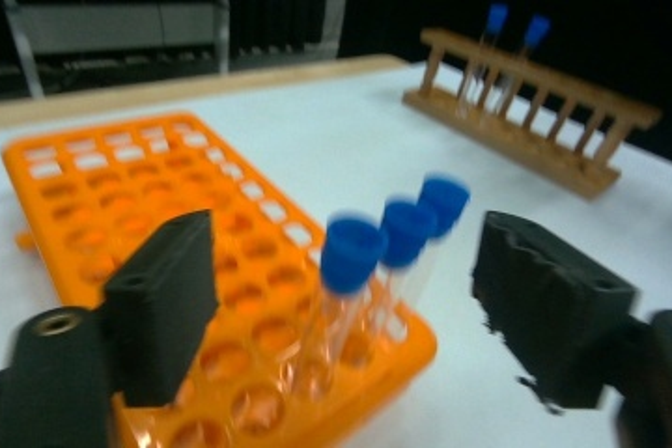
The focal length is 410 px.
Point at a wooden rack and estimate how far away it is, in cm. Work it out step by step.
Pixel: (579, 168)
Edges: (425, 77), (615, 150)
Size in pixels = √((615 - 425)² + (150 - 77)²) = 204 px
Physical size ≈ 21.4 cm
Depth = focal length · physical size / size in pixels = 410 · 21.4 / 204 = 43.0 cm
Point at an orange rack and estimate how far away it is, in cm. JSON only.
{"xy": [105, 180], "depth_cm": 23.1}
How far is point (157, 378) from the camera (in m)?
0.072
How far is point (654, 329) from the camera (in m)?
0.062
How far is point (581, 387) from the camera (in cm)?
7.2
